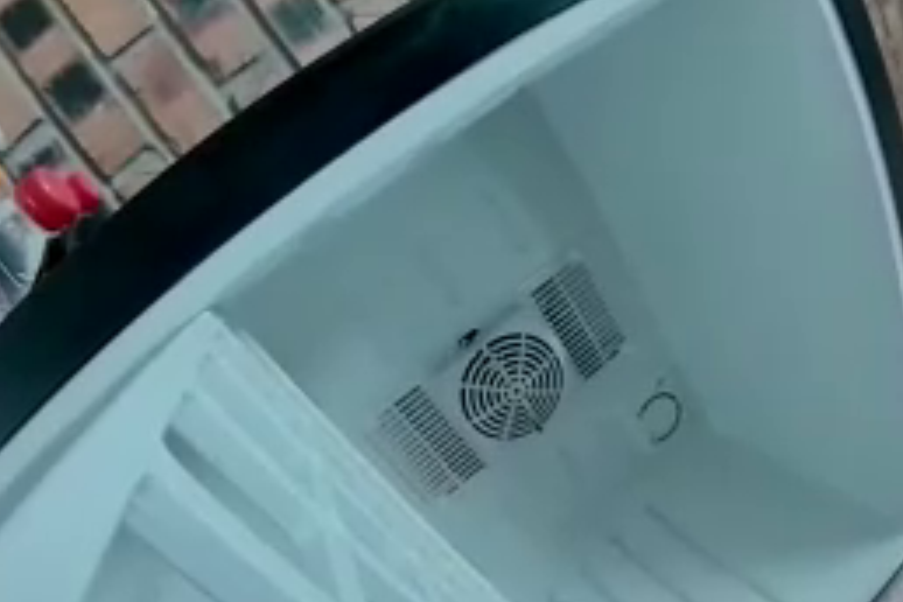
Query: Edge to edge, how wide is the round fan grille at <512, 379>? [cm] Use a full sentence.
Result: A grasp on the round fan grille at <512, 379> requires a jaw opening of about 7.6 cm.
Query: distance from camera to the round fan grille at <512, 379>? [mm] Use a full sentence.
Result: The round fan grille at <512, 379> lies at roughly 373 mm from the camera.
